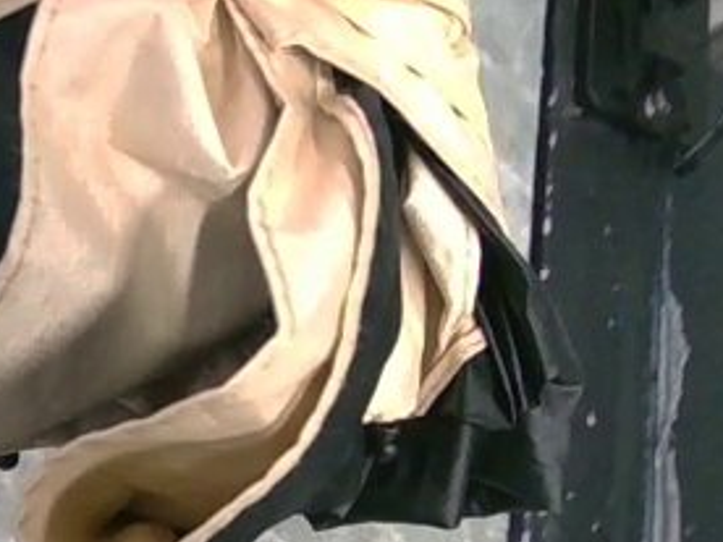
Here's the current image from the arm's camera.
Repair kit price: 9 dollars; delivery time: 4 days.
Question: Any idea how far the spot at pixel [129, 30] is from the point @ [203, 140], in millimetres? Roughly is fine.
Answer: 11

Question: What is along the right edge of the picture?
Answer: A dark, scuffed panel with pale scratches and marks.

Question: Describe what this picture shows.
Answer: A crumpled piece of beige and black stitched fabric lies on a pale grey surface next to a scuffed dark panel.

Question: Depth to the point @ [203, 140], please. Use millimetres. Roughly is fine.
Answer: 92

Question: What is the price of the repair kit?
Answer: 9 dollars

Question: Estimate how far from the lens the point @ [635, 401] is. Use millimetres. Roughly is fine.
Answer: 468

Question: How far is the spot at pixel [174, 493] to the point @ [635, 401], in millimetres? Roughly is fine.
Answer: 397

